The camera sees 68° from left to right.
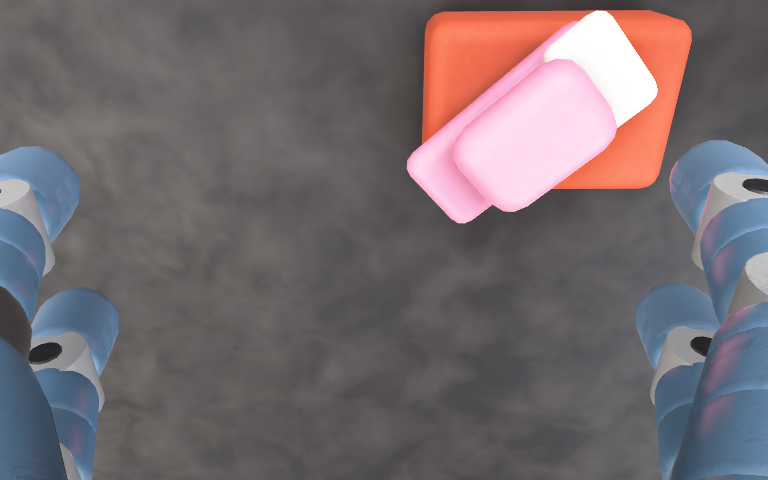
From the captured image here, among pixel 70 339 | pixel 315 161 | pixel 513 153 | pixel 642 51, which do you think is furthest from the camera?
pixel 315 161

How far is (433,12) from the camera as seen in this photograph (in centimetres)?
31.4

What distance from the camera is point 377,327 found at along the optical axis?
419 millimetres

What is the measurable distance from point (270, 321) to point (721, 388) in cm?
37.7

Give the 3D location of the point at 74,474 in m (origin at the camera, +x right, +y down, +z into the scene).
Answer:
(-0.052, 0.039, 0.094)

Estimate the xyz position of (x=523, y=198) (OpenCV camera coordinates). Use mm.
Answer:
(65, -19, 264)

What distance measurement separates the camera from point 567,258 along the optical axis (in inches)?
15.37

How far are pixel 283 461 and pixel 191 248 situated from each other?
0.217 metres

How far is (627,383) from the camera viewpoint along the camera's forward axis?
1.463 ft

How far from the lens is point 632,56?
24.9cm

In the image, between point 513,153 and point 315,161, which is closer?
point 513,153

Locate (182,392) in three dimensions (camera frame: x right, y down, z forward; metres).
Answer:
(-0.160, 0.121, 0.451)

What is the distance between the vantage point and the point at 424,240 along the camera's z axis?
38.4cm

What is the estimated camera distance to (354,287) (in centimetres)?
40.2

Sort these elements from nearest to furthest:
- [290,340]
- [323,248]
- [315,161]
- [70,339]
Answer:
1. [70,339]
2. [315,161]
3. [323,248]
4. [290,340]

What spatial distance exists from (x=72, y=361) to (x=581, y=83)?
21.4cm

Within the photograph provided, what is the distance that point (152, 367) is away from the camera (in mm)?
438

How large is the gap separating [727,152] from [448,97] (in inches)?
7.23

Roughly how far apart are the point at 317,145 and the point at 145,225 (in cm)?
13.1

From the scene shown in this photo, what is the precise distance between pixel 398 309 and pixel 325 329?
0.057m

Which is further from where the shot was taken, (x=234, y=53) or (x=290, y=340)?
(x=290, y=340)

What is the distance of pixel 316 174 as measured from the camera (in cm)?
36.0
